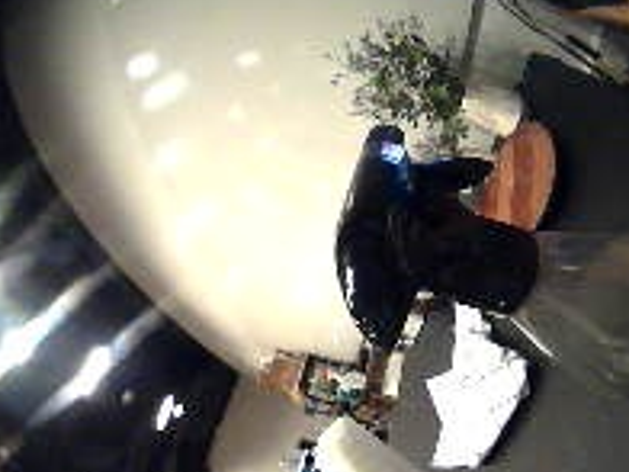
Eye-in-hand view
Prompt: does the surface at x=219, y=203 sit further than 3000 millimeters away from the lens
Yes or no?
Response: No

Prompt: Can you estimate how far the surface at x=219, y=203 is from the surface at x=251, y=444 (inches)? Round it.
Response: 214 inches

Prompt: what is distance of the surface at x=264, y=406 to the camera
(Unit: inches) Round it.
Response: 183 inches

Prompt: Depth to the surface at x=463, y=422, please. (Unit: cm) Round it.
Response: 30 centimeters

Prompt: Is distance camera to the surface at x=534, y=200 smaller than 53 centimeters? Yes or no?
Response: Yes

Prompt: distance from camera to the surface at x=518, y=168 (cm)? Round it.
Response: 38 centimeters

